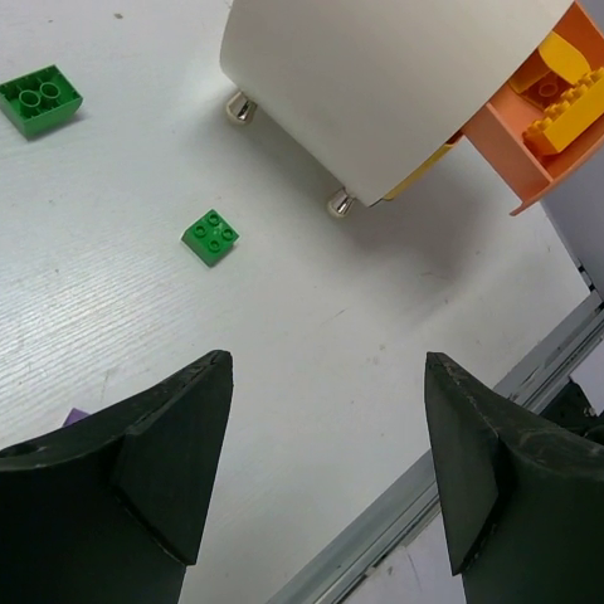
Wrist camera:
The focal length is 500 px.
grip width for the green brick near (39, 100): 5cm.
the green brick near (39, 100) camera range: 36cm.
